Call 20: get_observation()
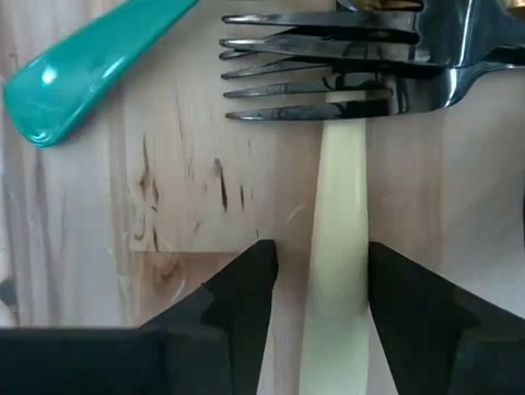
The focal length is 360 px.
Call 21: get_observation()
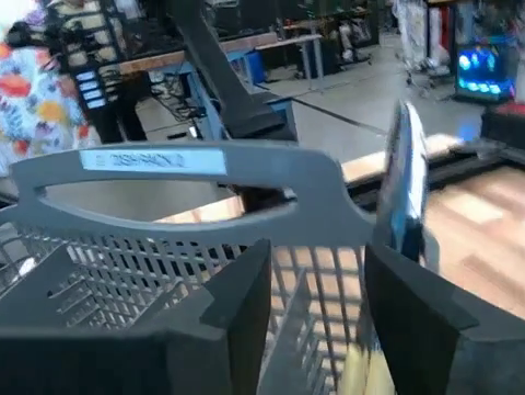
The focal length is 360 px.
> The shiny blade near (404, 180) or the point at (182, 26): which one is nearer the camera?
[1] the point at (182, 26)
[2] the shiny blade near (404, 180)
[2] the shiny blade near (404, 180)
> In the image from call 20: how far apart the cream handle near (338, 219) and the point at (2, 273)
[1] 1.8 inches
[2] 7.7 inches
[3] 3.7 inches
[3] 3.7 inches
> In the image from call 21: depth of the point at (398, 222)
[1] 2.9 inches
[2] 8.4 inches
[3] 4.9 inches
[3] 4.9 inches
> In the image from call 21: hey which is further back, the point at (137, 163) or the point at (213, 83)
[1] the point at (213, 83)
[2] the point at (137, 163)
[1] the point at (213, 83)
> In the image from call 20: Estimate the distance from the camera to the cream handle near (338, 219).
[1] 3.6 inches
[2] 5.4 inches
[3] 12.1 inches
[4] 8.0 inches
[1] 3.6 inches
